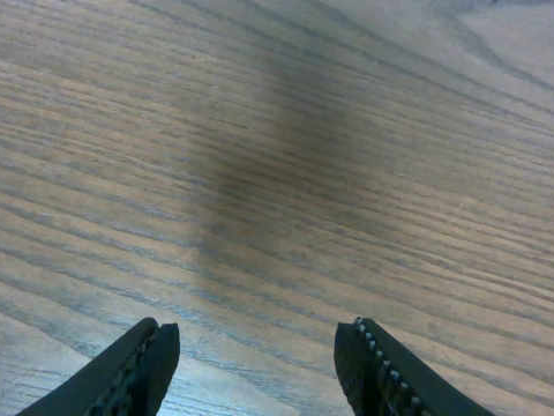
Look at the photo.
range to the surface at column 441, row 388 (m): 0.063
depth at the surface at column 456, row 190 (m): 0.219
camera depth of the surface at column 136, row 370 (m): 0.079
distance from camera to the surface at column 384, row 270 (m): 0.204
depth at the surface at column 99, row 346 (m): 0.175
